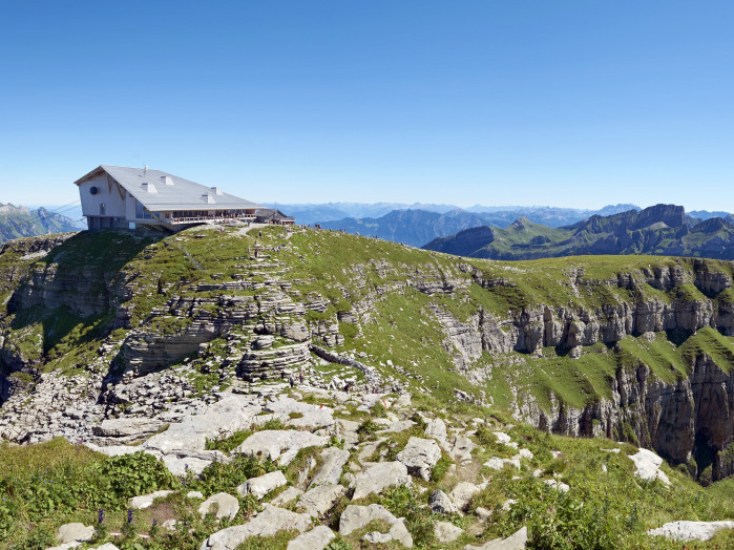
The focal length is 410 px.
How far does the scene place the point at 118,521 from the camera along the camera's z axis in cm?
1373

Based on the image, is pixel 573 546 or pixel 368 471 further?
pixel 368 471

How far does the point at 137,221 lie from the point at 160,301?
29334 millimetres

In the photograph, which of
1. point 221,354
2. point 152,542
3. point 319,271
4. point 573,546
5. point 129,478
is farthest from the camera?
point 319,271

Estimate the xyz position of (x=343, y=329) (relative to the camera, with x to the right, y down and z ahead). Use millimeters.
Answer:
(-2801, 7505, 57426)

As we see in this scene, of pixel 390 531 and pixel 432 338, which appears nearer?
pixel 390 531

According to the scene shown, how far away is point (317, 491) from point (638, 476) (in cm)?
1656

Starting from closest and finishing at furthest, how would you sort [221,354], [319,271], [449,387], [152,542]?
[152,542] → [221,354] → [449,387] → [319,271]

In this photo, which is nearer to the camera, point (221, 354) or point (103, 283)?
point (221, 354)

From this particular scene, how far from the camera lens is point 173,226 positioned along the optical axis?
76.0 m

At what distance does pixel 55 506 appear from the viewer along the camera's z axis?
14438mm

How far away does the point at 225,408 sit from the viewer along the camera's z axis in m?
28.5

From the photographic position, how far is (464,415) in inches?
1199

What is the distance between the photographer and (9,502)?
13586mm

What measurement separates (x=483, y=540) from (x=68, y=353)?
64744 mm

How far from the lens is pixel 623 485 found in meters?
18.3

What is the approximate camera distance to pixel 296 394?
35.9 metres

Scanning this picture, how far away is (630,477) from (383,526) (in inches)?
556

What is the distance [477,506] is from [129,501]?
41.1ft

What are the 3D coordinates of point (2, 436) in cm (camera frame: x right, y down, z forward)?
(-3443, 1549, 4379)

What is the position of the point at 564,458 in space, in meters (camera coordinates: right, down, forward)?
(10.98, 10.15, 21.64)

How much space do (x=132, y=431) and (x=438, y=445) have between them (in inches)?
808

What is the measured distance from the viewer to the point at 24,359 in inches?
2668
